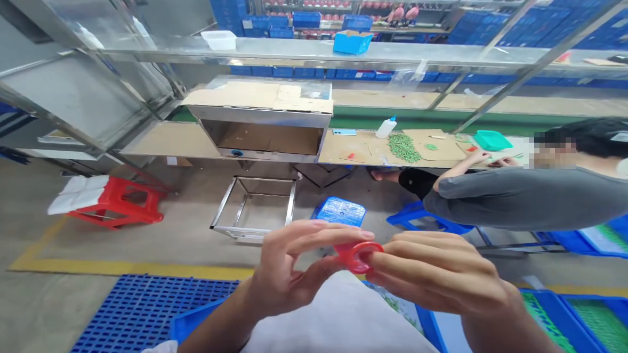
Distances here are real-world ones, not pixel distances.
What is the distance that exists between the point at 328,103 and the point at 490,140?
123.6 centimetres

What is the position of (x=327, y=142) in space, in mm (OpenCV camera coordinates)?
(78, -300, 1144)

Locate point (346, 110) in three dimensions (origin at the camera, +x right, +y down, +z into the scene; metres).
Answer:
(0.264, -0.734, 1.497)

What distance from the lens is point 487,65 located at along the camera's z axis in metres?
1.048

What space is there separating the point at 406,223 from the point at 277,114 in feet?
4.775

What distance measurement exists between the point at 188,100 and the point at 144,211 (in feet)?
4.727

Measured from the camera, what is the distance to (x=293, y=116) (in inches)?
27.46

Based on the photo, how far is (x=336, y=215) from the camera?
105.9 centimetres

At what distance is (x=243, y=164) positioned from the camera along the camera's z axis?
5.563 ft

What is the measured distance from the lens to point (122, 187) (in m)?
1.128

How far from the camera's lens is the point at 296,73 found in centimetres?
335.2

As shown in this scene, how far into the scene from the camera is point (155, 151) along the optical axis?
1.034m

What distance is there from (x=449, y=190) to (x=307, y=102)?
943 mm

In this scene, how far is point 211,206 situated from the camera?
1.477 meters

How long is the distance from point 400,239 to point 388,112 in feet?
5.647

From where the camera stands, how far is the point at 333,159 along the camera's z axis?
1.017 metres

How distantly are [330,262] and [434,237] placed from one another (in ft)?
0.329

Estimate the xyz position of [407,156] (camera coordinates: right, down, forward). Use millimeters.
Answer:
(582, -167, 1143)
